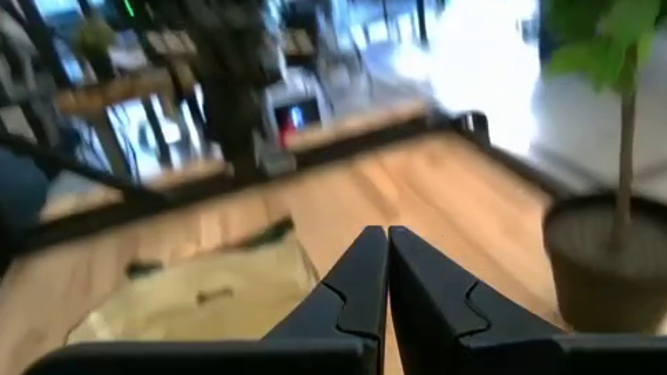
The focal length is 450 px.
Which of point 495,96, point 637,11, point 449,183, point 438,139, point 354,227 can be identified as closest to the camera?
point 637,11

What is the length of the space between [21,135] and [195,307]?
0.463m

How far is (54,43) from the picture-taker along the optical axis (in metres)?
1.778

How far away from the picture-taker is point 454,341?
0.062m

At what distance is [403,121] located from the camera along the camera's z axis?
825 millimetres

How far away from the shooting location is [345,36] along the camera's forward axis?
401.4cm

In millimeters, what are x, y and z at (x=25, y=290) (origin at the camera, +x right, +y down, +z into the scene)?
(-408, 137, 610)

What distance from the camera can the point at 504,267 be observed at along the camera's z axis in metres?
0.483

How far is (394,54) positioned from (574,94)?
5.431ft

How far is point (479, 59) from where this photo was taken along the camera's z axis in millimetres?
3805

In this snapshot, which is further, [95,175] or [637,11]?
[95,175]

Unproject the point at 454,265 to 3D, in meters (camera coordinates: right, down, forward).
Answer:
(0.022, 0.014, 0.083)

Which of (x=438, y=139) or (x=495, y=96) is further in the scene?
(x=495, y=96)

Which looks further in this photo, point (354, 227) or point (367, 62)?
point (367, 62)

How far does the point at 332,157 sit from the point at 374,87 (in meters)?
2.792

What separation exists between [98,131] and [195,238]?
4.218 ft

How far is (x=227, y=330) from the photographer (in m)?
0.354

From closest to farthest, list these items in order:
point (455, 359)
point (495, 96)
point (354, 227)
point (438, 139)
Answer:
point (455, 359) < point (354, 227) < point (438, 139) < point (495, 96)

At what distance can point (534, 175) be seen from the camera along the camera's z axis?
1.994 feet

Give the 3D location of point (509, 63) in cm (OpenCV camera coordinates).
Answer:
(148.5, -104.3, 367.9)

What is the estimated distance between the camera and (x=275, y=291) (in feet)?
1.151

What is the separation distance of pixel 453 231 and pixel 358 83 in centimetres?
315.1

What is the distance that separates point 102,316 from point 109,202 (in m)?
0.484
